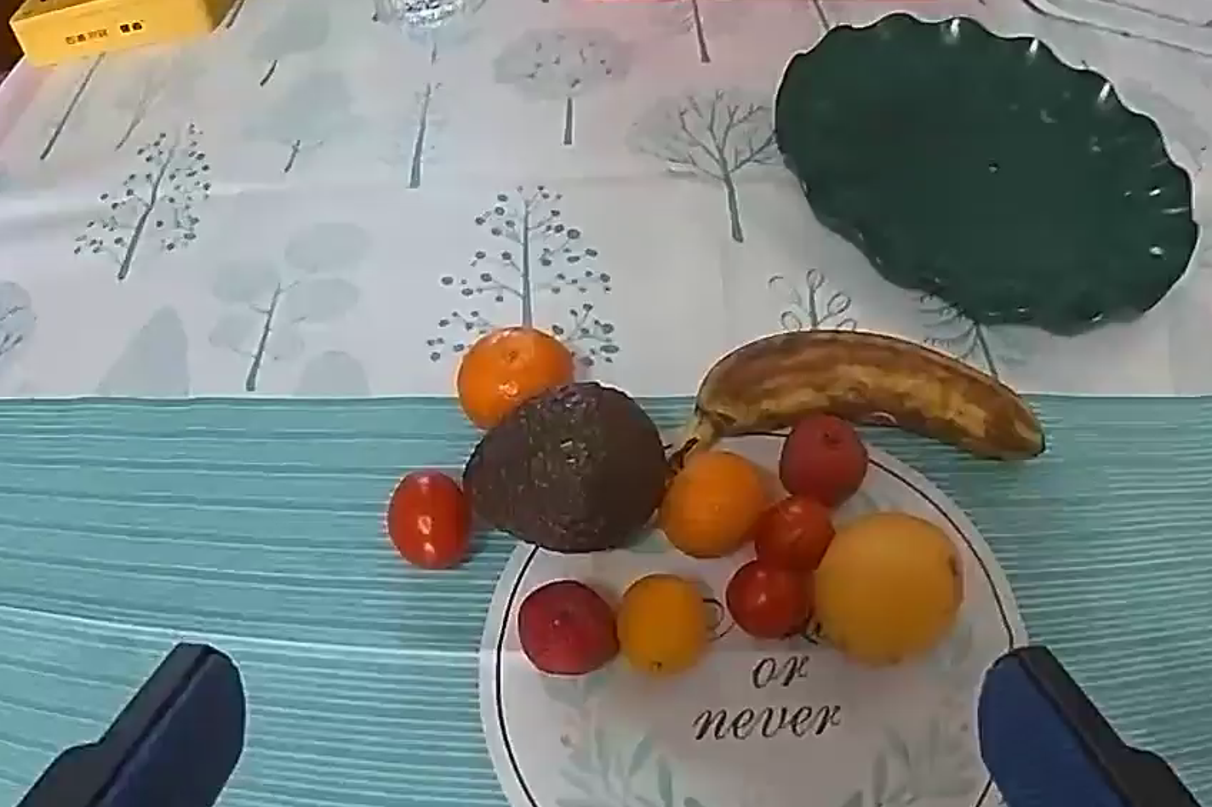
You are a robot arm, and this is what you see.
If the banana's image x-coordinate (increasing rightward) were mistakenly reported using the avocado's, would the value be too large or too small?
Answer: Too small
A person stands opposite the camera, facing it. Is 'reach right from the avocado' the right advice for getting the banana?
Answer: No
